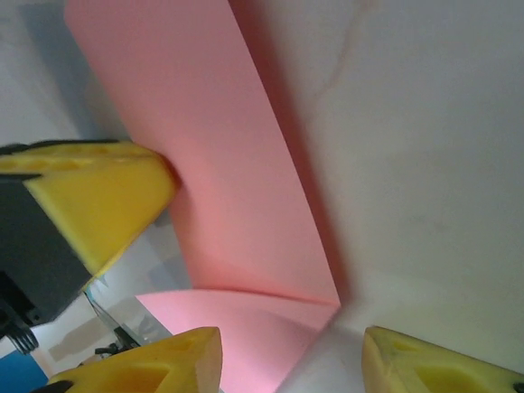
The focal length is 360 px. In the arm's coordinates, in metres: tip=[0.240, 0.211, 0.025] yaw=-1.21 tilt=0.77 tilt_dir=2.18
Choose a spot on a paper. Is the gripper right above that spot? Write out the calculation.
Paper: at (173, 65)
Spot straight below the gripper: (325, 312)
Offset right in the picture ≈ -0.059 m
Offset up in the picture ≈ 0.057 m
Picture right, in the arm's axes = (cos(yaw), sin(yaw)) = (cos(-1.21), sin(-1.21)) = (0.353, -0.936)
Picture up, in the arm's axes = (-sin(yaw), cos(yaw)) = (0.936, 0.353)
Move = offset right · picture right + offset up · picture up = -0.059 · (0.353, -0.936) + 0.057 · (0.936, 0.353) = (0.033, 0.075) m
Target = tip + move = (0.240, 0.211) + (0.033, 0.075) = (0.273, 0.286) m
Length of the move = √(0.033² + 0.075²) = 0.082 m
Lined up (within 0.02 m)? 0.082 ≥ 0.02, so no
